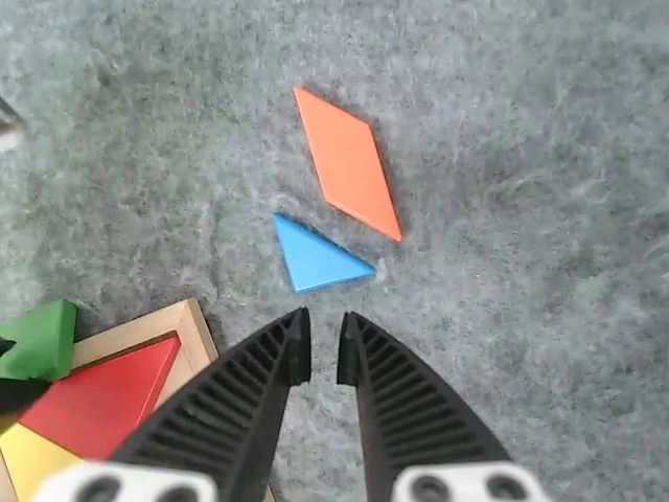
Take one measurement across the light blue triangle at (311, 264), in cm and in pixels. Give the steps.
Actual size ≈ 2.4 cm
Endpoints: (296, 291), (326, 239)
Size in the image = √((326 − 296)² + (291 − 239)²) = 60 px
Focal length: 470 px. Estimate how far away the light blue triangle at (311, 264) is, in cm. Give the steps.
Distance from the camera = focal length × actual size / size in the image = 470 × 2.4 / 60 = 18.8 cm
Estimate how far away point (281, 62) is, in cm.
19.9
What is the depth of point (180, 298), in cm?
20.7
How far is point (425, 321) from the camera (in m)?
0.194
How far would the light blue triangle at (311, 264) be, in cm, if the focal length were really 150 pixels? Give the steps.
Distance from the camera = focal length × actual size / size in the image = 150 × 2.4 / 60 = 6.0 cm
